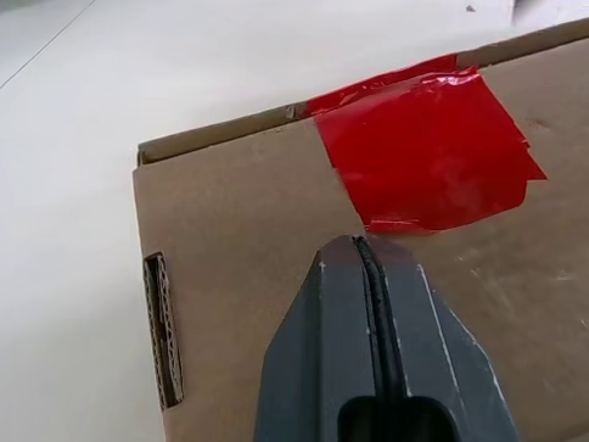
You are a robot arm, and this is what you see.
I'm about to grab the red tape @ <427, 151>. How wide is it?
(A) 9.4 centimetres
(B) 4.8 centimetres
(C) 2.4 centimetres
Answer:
(B) 4.8 centimetres
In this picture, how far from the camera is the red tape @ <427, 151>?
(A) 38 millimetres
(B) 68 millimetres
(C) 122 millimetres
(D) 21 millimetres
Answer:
(C) 122 millimetres
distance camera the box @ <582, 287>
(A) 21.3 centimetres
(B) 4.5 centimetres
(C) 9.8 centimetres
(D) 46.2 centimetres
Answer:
(C) 9.8 centimetres
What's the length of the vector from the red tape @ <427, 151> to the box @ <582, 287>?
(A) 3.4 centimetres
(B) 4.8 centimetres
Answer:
(B) 4.8 centimetres
